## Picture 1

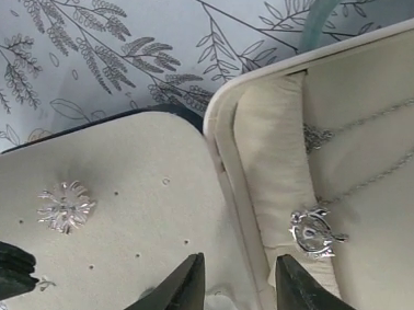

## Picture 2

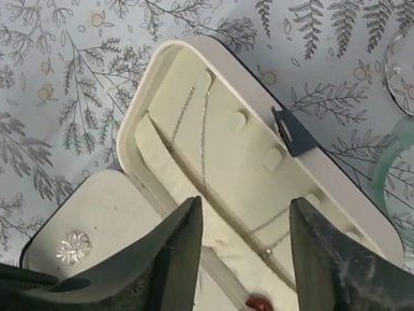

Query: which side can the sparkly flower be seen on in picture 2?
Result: Left
